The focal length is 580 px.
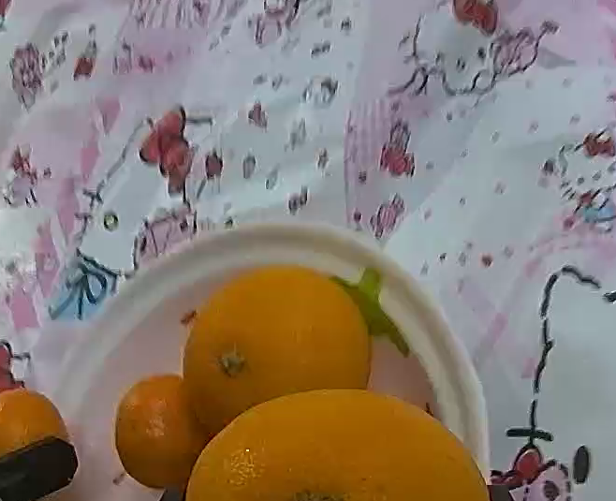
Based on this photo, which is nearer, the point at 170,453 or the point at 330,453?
the point at 330,453

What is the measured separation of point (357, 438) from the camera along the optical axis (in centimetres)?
9.4

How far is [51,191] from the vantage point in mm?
350

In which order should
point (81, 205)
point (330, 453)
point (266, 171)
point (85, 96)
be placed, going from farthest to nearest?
point (85, 96) → point (81, 205) → point (266, 171) → point (330, 453)

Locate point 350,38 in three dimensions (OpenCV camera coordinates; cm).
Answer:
(1.9, -10.0, 26.0)

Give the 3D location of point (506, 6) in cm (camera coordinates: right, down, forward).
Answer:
(8.5, -11.1, 23.0)

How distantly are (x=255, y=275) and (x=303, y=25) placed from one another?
0.529 ft

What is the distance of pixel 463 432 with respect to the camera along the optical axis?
151 mm

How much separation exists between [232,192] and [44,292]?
13.2cm

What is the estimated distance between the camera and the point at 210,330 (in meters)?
0.177

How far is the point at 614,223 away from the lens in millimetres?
162

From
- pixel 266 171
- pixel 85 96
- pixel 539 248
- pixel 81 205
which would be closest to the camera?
pixel 539 248

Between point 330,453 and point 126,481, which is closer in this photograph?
point 330,453

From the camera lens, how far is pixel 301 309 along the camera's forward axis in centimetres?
17.3

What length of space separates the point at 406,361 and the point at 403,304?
0.73 inches

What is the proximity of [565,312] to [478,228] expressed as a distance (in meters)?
0.046

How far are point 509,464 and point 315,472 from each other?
0.086 m

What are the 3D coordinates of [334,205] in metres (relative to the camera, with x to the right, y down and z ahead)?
(0.010, -0.018, 0.224)

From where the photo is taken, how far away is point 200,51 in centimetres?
35.4

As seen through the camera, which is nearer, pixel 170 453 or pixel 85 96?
pixel 170 453

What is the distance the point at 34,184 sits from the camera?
0.362 metres

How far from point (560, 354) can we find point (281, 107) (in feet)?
0.545

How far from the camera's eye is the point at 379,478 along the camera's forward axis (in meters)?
0.087
